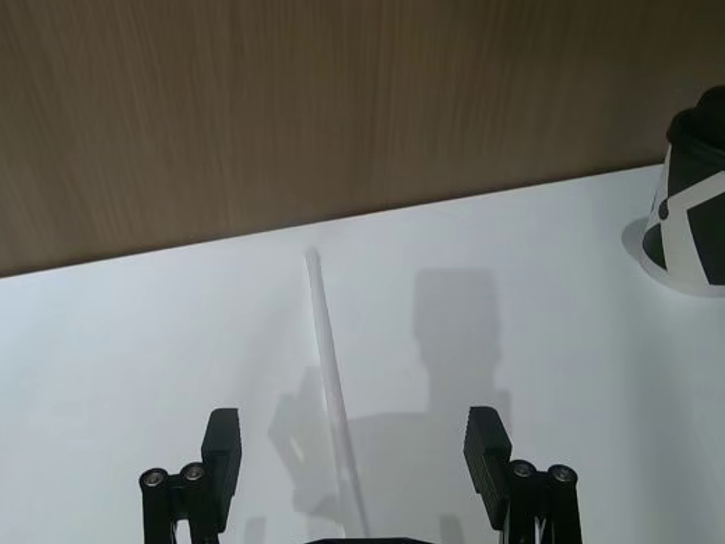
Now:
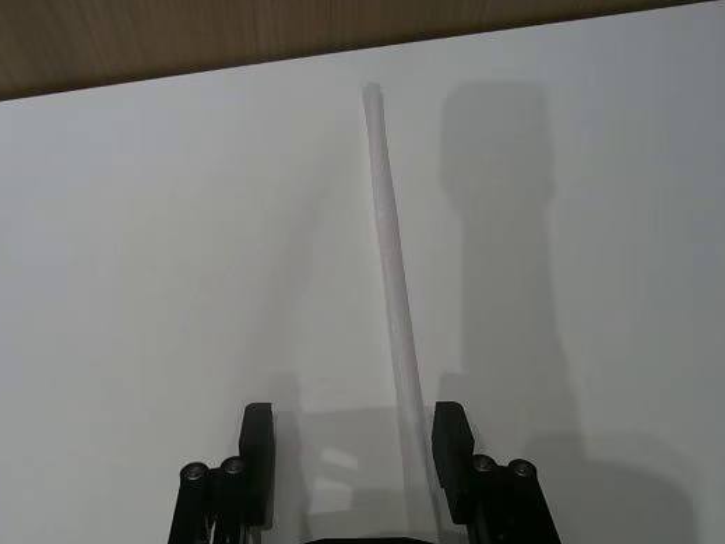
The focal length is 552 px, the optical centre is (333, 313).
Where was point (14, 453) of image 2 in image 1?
[48, 511]
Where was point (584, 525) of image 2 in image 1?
[472, 531]
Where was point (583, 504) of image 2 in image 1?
[470, 517]
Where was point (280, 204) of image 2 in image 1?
[246, 331]
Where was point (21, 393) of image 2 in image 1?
[53, 469]
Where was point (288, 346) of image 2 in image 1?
[254, 426]
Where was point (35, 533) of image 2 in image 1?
out of view
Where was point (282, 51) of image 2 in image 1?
[247, 228]
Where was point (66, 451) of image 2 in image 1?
[88, 507]
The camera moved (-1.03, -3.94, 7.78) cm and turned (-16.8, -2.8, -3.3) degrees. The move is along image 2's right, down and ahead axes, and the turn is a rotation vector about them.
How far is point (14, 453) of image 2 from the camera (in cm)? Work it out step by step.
In image 1: (48, 511)
Lens distortion: small
With the camera's turn undone = (48, 511) rotated by (16.8, 2.8, 3.3) degrees = (90, 324)
Parallax in y = 324 − 453 = -129 px
Pixels from centre = 324 − 313 = 11 px
Depth = (focal length × move down − pixels from centre × move ahead) ÷ parallax = (552 × (-3.94) − 11 × 7.78) ÷ (-129) = (-2174.88 − 85.58) ÷ (-129) = -2260.46 ÷ (-129) = 17.5 cm
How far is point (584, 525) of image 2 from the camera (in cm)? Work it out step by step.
In image 1: (472, 531)
Lens distortion: small
With the camera's turn undone = (472, 531) rotated by (16.8, 2.8, 3.3) degrees = (483, 368)
Parallax in y = 368 − 525 = -157 px
Pixels from centre = 368 − 313 = 55 px
Depth = (focal length × move down − pixels from centre × move ahead) ÷ parallax = (552 × (-3.94) − 55 × 7.78) ÷ (-157) = (-2174.88 − 427.9) ÷ (-157) = -2602.78 ÷ (-157) = 16.6 cm
